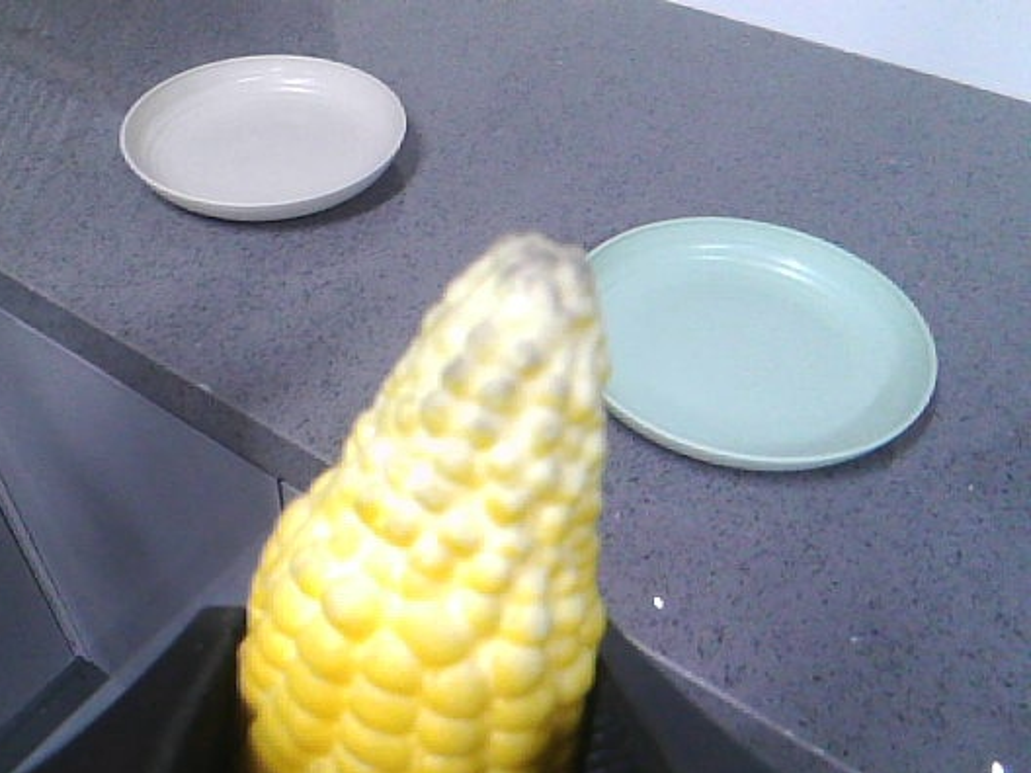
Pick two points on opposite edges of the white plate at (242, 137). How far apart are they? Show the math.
Physical span ≈ 19.7 cm
Endpoints: (120, 137), (403, 137)
Span in pixels = 403 - 120 = 283 px
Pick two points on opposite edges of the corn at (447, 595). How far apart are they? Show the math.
Physical span ≈ 3.8 cm
Endpoints: (257, 572), (604, 614)
Span in pixels = √((604 - 257)² + (614 - 572)²) = 350 px
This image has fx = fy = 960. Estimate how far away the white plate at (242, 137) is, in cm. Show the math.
Depth = focal length · physical span / span in pixels = 960 · 19.7 / 283 = 66.8 cm
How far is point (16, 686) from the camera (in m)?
1.195
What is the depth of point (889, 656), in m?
0.425
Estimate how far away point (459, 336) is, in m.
0.090
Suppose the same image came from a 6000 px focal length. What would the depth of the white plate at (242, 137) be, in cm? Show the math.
Depth = focal length · physical span / span in pixels = 6000 · 19.7 / 283 = 417.7 cm
